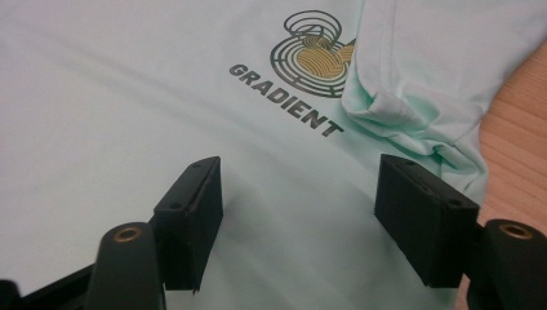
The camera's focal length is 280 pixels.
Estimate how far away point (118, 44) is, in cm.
16.2
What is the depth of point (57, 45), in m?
0.16
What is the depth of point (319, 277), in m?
0.09
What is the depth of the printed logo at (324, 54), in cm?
15.6
